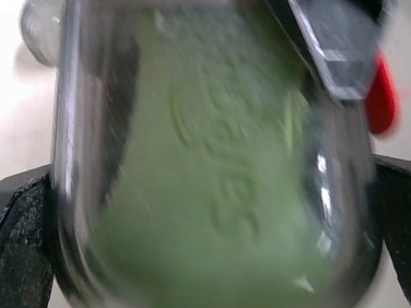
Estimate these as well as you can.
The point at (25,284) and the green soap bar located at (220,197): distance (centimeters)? Around 3.7 centimeters.
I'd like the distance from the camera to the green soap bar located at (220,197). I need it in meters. Around 0.078 meters.
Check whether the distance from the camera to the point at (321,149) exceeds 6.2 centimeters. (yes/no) Yes.
